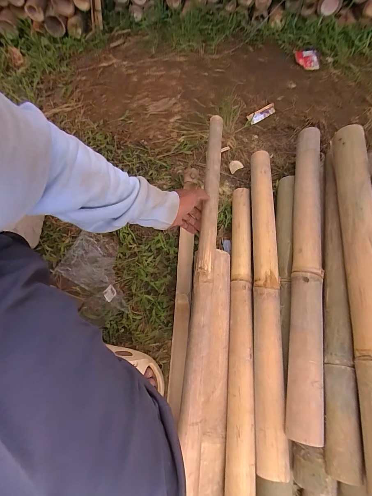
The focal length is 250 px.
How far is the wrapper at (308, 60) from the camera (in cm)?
82.4
